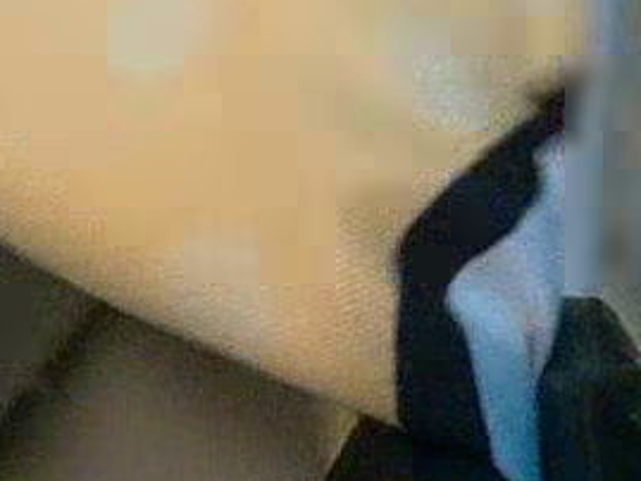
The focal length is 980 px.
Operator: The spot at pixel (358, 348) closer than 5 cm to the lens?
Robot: No
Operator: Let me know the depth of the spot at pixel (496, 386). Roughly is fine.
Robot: About 7 cm
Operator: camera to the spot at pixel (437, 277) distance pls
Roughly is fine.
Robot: About 7 cm
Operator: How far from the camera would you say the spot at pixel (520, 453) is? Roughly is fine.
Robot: About 7 cm
